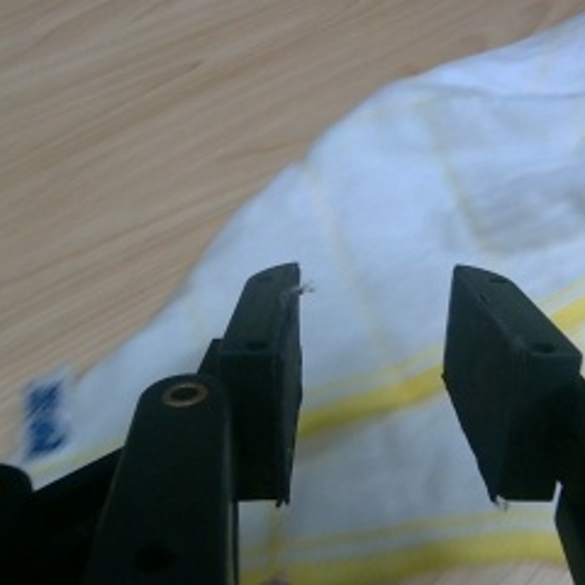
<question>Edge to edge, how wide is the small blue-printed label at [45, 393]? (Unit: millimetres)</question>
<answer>11 millimetres.</answer>
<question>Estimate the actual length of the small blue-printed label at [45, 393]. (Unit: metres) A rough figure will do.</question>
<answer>0.02 metres.</answer>
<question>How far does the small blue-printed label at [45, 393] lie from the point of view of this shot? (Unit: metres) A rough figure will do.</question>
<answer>0.15 metres.</answer>
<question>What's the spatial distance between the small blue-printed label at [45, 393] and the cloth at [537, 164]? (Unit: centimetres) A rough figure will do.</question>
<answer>17 centimetres.</answer>
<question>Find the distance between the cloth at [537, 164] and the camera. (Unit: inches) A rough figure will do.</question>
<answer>7 inches.</answer>
